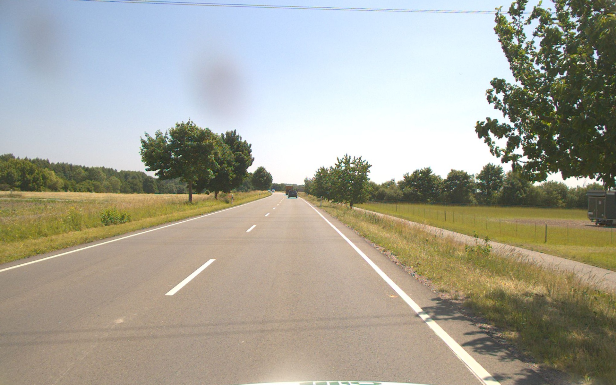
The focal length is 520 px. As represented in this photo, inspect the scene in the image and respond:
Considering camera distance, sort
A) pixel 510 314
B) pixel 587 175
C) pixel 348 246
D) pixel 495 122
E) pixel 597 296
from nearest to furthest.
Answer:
pixel 510 314
pixel 587 175
pixel 495 122
pixel 597 296
pixel 348 246

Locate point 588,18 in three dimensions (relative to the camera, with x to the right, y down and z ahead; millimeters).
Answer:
(3066, -1807, 5760)

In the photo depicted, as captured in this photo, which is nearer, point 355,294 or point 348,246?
point 355,294

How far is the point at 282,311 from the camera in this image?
6608 millimetres

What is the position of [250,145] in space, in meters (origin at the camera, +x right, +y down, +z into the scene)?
(-9.14, -6.12, 75.90)

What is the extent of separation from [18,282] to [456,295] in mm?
6972

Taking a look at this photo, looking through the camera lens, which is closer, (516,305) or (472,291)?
(516,305)

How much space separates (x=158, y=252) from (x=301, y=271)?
427 centimetres

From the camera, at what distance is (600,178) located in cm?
726

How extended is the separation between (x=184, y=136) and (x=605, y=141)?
129 feet

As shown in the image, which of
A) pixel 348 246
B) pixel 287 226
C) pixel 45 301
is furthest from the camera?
pixel 287 226

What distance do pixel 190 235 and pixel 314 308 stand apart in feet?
38.5

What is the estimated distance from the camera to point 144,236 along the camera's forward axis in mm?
16729

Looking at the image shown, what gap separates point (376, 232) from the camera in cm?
2009

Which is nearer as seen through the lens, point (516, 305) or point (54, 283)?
point (516, 305)

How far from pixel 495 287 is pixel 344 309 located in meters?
3.06

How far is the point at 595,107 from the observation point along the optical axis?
7181 millimetres

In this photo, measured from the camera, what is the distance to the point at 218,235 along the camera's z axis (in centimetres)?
1773

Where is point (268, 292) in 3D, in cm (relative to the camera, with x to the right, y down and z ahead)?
(-68, 149, 785)

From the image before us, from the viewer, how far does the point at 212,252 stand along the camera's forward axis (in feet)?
41.7

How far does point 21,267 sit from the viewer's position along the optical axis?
10029 mm

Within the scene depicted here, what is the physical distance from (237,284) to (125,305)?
6.70ft

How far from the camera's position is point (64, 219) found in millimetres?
18344
